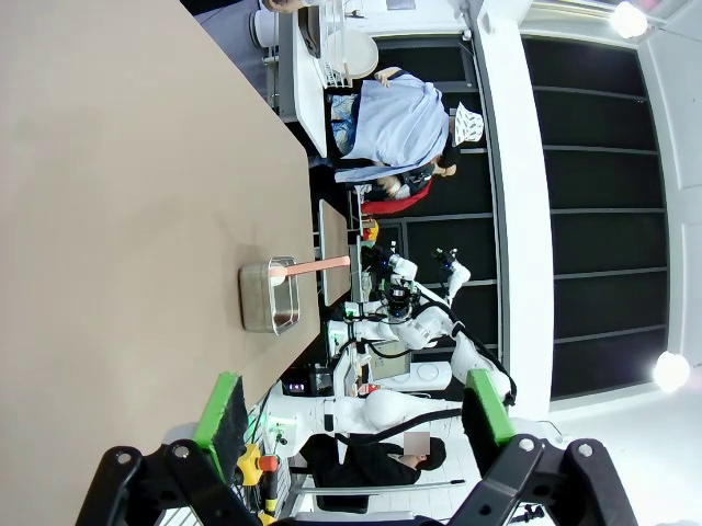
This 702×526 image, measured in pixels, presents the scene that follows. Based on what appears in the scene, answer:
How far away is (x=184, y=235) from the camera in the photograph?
453mm

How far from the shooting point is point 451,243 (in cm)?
485.5

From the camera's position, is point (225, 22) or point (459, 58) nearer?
point (225, 22)

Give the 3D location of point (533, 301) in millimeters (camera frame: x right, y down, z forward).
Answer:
(2191, 392, 4407)

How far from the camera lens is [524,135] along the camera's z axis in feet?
13.895

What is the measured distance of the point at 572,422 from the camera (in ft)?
13.332

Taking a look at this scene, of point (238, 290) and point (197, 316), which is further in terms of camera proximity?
point (238, 290)

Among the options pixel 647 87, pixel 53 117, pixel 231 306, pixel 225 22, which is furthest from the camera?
pixel 647 87

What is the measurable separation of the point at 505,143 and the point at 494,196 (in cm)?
68.9

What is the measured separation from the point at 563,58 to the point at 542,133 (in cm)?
115.2

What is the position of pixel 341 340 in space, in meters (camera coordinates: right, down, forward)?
(-0.047, 0.407, 2.256)

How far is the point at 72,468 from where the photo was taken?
223 millimetres

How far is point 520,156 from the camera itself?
427.0 cm

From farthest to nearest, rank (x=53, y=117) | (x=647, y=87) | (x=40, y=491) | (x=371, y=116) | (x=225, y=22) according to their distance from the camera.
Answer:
(x=647, y=87), (x=225, y=22), (x=371, y=116), (x=53, y=117), (x=40, y=491)

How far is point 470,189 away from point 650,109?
9.607 feet

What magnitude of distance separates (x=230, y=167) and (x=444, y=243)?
14.682ft

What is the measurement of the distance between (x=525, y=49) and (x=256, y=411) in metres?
5.102

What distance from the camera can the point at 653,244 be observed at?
4127 millimetres

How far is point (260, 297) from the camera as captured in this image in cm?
60.4

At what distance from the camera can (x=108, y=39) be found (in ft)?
0.931

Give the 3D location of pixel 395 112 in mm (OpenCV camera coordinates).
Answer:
(245, -844, 2025)

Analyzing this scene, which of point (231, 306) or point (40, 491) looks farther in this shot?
point (231, 306)

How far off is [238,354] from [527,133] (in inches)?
182.42
